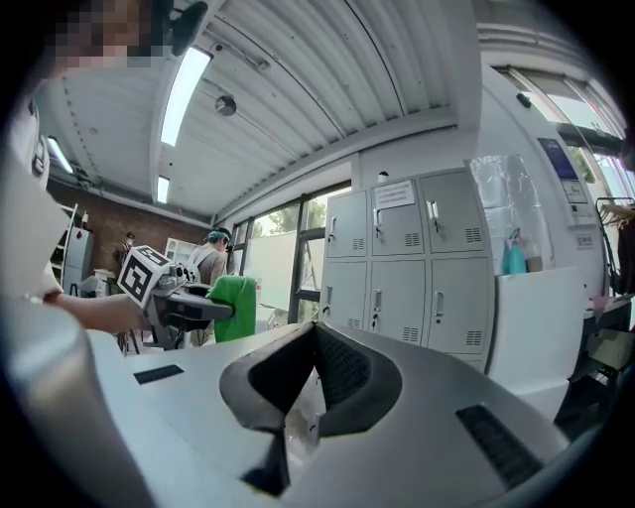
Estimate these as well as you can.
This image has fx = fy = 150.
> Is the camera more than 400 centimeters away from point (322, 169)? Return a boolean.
false
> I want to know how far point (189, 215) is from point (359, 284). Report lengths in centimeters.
approx. 492.6 centimeters
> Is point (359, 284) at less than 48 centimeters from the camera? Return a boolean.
false
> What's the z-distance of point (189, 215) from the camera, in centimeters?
approx. 348.9 centimeters
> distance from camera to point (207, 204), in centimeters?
approx. 331.5 centimeters
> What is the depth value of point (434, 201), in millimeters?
approx. 639 millimeters
